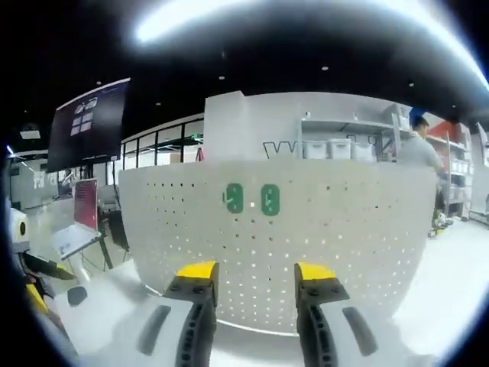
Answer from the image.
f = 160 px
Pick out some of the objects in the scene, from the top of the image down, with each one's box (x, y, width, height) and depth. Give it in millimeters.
1. metal shelving unit: [296, 118, 114, 41], 1867 mm
2. white storage bin: [328, 138, 24, 22], 1813 mm
3. white storage bin: [303, 141, 26, 19], 1928 mm
4. white storage bin: [351, 142, 26, 20], 1741 mm
5. white pegboard: [120, 160, 316, 173], 185 mm

